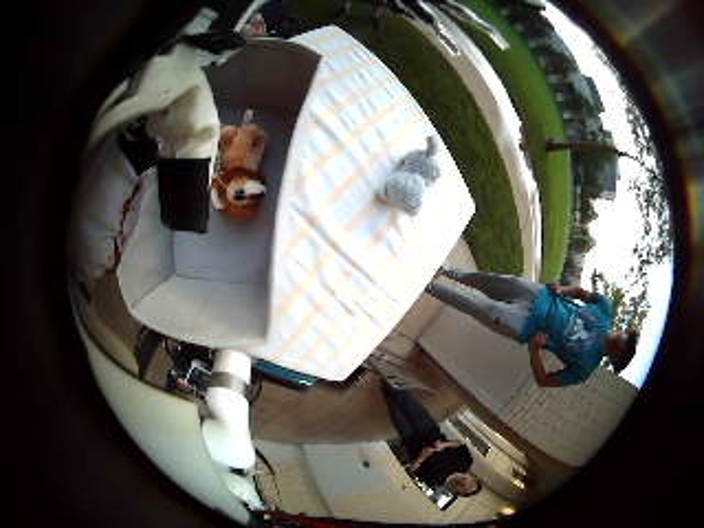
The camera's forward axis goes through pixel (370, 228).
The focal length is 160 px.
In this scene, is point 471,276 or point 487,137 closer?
point 471,276

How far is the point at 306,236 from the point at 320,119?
22.5cm

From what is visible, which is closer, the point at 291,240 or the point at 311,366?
the point at 291,240

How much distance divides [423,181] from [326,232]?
214 mm

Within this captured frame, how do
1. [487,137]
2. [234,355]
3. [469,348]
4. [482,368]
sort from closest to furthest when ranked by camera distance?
[234,355], [482,368], [469,348], [487,137]

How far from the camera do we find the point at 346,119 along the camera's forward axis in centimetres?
28.2

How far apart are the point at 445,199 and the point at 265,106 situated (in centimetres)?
47.1

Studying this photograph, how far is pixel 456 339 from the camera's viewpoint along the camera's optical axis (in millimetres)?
1387

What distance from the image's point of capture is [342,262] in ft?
1.112

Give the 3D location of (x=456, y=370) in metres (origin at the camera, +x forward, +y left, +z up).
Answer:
(1.172, -0.823, -1.191)

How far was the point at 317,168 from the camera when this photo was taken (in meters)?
0.282

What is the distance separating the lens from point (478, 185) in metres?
1.604

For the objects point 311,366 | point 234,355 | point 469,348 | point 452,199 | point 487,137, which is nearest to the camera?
point 234,355

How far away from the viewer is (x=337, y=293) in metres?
0.348

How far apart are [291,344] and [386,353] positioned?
59.70 inches

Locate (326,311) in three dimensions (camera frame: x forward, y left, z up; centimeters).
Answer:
(34.5, 9.1, -15.1)

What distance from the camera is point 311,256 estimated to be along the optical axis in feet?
1.016

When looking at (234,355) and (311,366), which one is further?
(311,366)

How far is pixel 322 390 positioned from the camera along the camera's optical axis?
1188 millimetres

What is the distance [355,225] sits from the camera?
33.5cm

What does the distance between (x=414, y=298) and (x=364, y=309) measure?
0.159 metres

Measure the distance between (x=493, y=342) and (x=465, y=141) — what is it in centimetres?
199.1

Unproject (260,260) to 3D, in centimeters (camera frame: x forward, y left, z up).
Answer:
(25.8, 18.7, -3.1)
